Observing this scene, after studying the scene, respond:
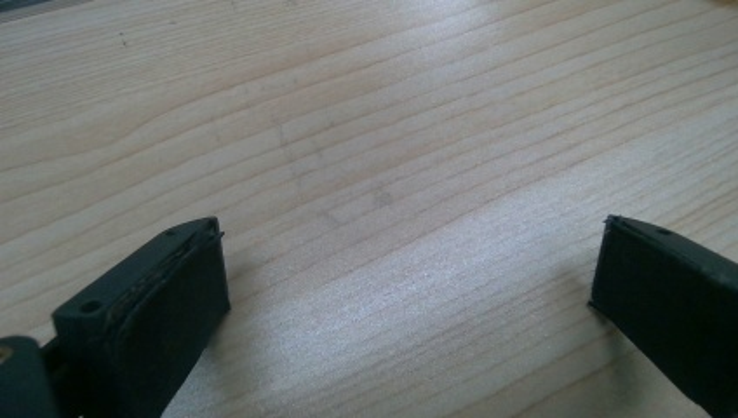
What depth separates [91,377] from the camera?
0.180ft

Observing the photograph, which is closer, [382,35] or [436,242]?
[436,242]

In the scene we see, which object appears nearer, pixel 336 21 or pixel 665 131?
pixel 665 131

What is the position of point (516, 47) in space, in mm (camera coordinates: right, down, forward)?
(53, -59, 136)

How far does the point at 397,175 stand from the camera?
0.372 ft

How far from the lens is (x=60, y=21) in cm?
14.5

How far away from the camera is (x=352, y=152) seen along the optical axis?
4.61 inches

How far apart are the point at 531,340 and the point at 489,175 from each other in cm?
4.7

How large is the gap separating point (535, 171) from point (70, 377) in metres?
0.116

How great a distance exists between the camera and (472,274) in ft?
0.327

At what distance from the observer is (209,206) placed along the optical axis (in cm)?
10.9

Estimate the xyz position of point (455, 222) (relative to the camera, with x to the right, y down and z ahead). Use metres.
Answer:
(0.024, 0.004, 0.106)

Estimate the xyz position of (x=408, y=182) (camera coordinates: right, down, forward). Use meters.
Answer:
(0.011, -0.008, 0.112)

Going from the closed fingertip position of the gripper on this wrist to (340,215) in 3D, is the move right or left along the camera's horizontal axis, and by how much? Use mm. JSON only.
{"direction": "left", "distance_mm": 18}

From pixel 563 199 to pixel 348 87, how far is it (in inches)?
3.01

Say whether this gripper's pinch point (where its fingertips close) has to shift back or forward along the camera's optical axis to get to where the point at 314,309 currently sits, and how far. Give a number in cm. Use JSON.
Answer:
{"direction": "back", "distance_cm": 1.7}

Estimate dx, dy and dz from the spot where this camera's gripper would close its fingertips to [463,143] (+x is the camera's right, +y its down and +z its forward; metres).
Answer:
(0.020, -0.028, 0.005)

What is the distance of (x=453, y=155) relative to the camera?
0.116 m

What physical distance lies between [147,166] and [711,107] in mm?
182

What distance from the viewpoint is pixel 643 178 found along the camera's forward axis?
0.112 metres

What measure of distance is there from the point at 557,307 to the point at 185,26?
159 mm

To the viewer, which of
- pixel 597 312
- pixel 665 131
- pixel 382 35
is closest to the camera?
pixel 597 312

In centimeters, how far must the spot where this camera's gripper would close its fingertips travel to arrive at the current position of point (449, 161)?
2.7

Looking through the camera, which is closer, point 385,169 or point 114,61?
point 385,169

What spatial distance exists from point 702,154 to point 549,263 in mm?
65

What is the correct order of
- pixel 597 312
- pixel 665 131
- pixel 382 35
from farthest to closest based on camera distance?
pixel 382 35 → pixel 665 131 → pixel 597 312

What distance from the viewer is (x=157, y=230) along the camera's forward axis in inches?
4.18
